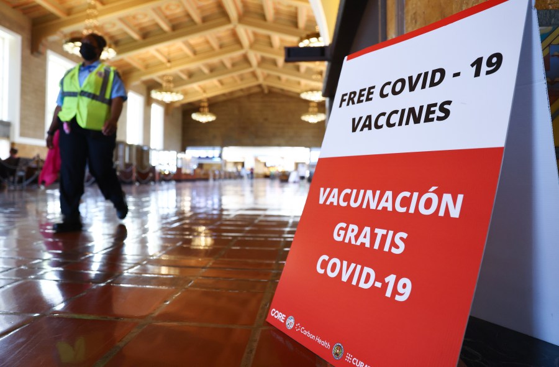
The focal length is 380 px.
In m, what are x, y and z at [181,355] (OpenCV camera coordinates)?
(-0.19, 0.33, 0.73)

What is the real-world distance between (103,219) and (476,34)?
9.19ft

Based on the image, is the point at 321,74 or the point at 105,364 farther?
the point at 321,74

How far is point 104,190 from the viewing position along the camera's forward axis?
248 cm

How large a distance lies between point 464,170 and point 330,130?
15.3 inches

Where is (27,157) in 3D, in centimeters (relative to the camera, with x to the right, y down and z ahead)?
(-748, -78, 1117)

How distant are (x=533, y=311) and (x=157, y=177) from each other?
13.7m

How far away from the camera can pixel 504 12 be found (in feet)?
2.11

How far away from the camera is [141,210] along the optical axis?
11.8 feet

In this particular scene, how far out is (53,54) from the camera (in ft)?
40.2

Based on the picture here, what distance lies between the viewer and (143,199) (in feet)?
16.6

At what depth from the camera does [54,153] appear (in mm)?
2525

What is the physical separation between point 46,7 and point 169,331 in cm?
1239

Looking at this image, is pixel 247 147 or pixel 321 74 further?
pixel 247 147

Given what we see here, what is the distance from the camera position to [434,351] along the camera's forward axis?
0.56 m

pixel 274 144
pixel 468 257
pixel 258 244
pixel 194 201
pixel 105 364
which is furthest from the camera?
pixel 274 144

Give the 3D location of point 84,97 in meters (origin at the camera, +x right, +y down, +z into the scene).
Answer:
(-1.13, -0.50, 2.19)

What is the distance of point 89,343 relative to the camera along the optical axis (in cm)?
77

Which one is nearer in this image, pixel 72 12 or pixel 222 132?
pixel 72 12

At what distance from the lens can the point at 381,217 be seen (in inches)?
28.5

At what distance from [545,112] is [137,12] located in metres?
13.2

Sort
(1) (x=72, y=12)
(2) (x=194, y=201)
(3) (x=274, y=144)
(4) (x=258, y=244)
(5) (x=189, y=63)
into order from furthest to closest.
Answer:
(3) (x=274, y=144)
(5) (x=189, y=63)
(1) (x=72, y=12)
(2) (x=194, y=201)
(4) (x=258, y=244)

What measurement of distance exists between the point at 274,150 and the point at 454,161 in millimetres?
24542
